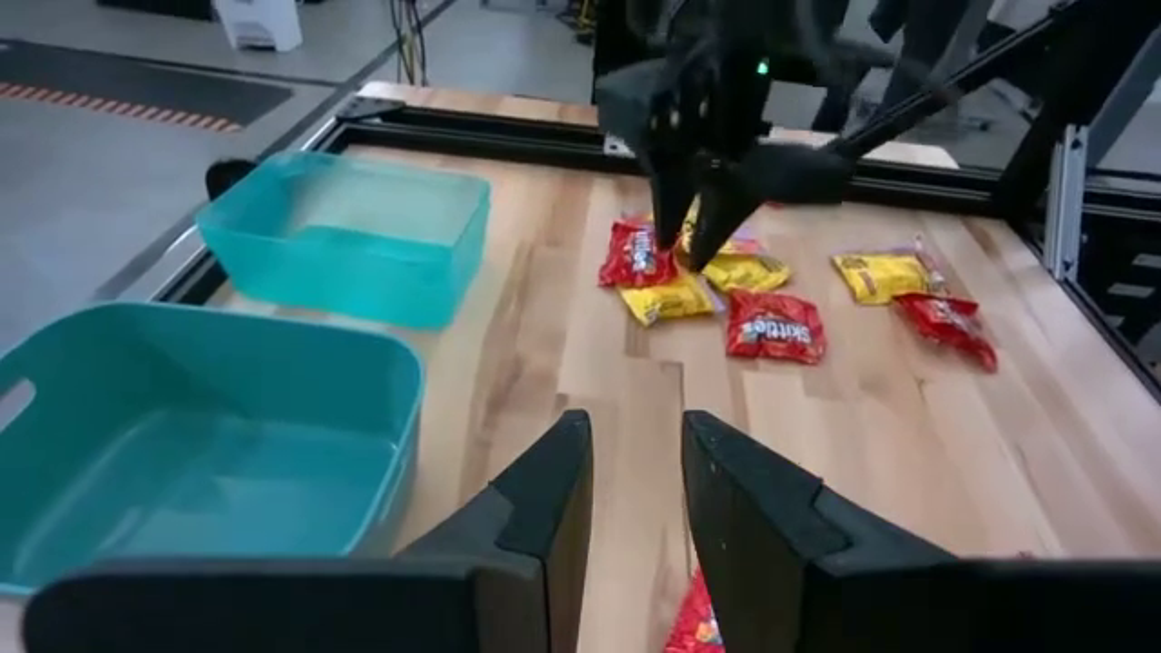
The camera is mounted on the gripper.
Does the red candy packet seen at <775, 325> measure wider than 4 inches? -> No.
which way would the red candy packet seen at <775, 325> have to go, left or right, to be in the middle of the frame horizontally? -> Left.
